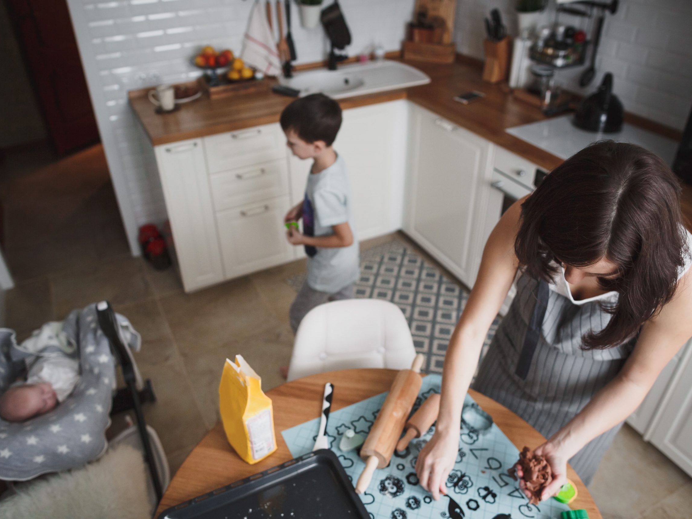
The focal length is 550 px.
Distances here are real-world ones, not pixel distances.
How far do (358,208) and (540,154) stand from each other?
1.15 m

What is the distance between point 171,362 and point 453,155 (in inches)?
64.8

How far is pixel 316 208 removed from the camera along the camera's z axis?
1835 millimetres

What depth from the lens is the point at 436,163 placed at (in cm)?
279

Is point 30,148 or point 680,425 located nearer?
point 680,425

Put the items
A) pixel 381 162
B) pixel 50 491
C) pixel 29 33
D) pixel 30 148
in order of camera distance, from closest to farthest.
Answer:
pixel 50 491 → pixel 381 162 → pixel 29 33 → pixel 30 148

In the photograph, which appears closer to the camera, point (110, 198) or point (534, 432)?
point (534, 432)

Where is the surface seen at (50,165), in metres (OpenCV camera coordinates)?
(-2.37, -0.76, 4.33)

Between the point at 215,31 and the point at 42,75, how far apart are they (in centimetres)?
201

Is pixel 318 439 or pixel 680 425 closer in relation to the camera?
pixel 318 439

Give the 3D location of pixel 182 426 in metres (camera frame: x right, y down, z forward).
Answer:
(-0.66, 0.67, 2.19)

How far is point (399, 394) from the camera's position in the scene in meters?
1.27

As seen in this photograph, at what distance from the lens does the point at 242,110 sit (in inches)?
102

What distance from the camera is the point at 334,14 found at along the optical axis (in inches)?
117

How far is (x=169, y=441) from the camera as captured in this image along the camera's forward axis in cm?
213

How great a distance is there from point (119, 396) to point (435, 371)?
1.29 meters

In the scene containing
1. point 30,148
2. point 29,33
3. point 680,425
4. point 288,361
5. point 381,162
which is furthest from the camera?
point 30,148

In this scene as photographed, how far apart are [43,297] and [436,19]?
270 cm

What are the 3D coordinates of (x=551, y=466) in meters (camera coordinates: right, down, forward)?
(0.43, 0.43, 1.15)

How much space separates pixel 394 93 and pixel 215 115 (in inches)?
35.8

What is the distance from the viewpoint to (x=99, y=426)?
1.71 m

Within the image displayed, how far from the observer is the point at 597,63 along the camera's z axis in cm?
255

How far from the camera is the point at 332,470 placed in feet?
3.76
